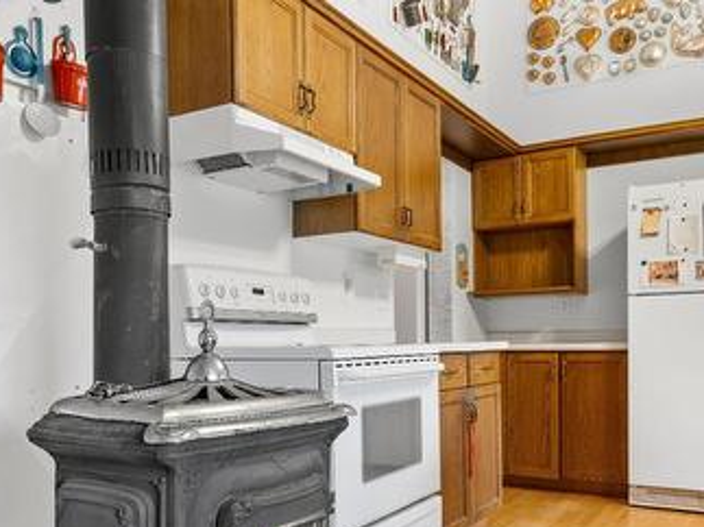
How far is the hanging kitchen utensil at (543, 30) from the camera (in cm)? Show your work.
Edge pixels: (543, 15), (543, 50)
Actual span ≈ 23.7 cm
Span in the image = 50 - 15 = 35 px
Focal length ≈ 690 px
Distance from the camera = focal length · actual span / span in the image = 690 · 23.7 / 35 = 467.2 cm
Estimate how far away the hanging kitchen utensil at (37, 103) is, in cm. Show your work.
Edge pixels: (33, 18), (56, 136)
Actual span ≈ 33.1 cm
Span in the image = √((56 - 33)² + (136 - 18)²) = 120 px
Distance from the camera = focal length · actual span / span in the image = 690 · 33.1 / 120 = 190.3 cm
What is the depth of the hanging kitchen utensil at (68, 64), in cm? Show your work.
Edge pixels: (68, 27), (68, 108)
Actual span ≈ 22.8 cm
Span in the image = 108 - 27 = 81 px
Distance from the camera = focal length · actual span / span in the image = 690 · 22.8 / 81 = 194.2 cm
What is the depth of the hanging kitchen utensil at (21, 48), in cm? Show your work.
Edge pixels: (21, 25), (25, 79)
Actual span ≈ 14.4 cm
Span in the image = √((25 - 21)² + (79 - 25)²) = 54 px
Distance from the camera = focal length · actual span / span in the image = 690 · 14.4 / 54 = 184.0 cm
